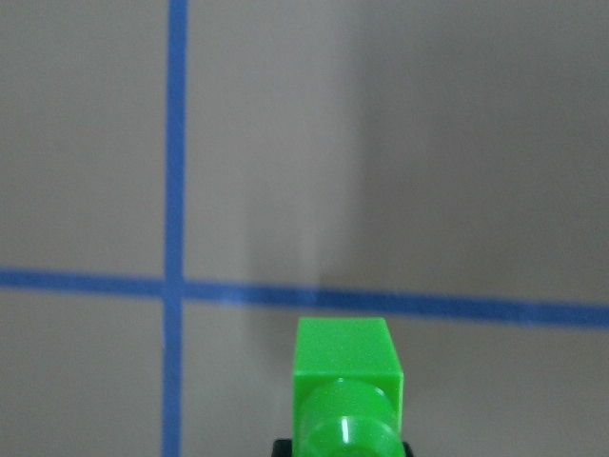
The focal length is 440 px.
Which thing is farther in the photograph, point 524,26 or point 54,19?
point 54,19

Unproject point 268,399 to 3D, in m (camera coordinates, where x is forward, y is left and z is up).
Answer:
(0.222, 0.019, -0.087)

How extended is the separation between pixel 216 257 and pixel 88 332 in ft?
0.27

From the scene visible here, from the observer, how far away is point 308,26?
0.21 metres

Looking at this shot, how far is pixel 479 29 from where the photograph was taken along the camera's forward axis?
0.20m

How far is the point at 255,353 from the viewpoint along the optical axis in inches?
8.74

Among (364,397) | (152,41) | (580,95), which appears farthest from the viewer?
(152,41)

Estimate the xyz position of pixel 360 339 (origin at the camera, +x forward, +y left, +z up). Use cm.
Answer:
(16.5, -2.0, -4.2)

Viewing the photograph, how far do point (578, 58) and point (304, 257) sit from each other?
153mm

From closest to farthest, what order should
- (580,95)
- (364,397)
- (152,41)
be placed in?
(364,397), (580,95), (152,41)

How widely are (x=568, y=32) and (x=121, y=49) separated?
212 mm

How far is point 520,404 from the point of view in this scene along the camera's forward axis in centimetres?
20.8

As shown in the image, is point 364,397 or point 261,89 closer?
point 364,397

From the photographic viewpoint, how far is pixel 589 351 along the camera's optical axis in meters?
0.20

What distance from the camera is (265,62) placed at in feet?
0.70

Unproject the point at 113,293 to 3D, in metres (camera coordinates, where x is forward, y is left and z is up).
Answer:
(0.231, 0.101, -0.035)

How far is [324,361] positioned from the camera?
0.15m

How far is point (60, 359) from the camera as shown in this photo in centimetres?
23.6

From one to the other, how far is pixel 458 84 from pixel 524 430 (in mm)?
166

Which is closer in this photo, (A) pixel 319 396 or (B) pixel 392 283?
(A) pixel 319 396

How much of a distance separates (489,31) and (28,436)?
1.034 feet

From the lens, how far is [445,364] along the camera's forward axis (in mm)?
211

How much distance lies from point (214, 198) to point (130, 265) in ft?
0.19
